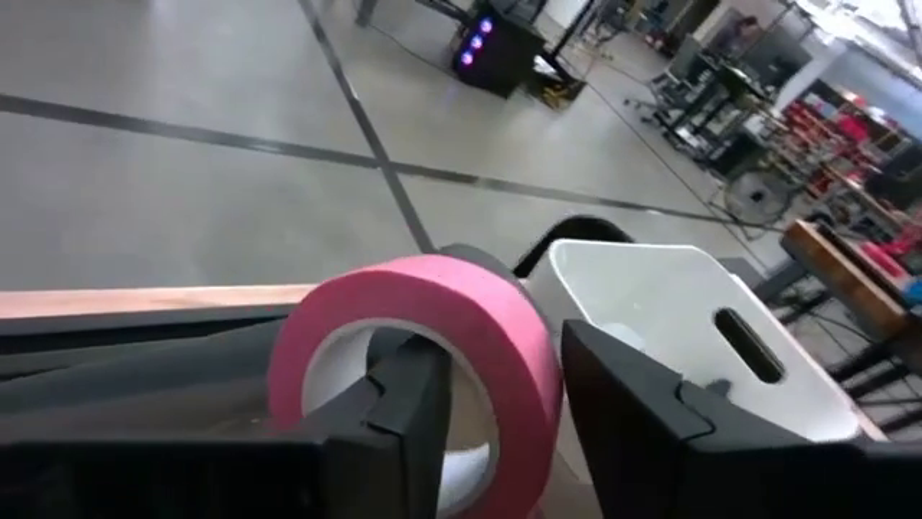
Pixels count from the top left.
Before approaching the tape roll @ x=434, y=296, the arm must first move 1.5 cm to the left and 2.1 cm up.
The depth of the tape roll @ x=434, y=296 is 8.4 cm.
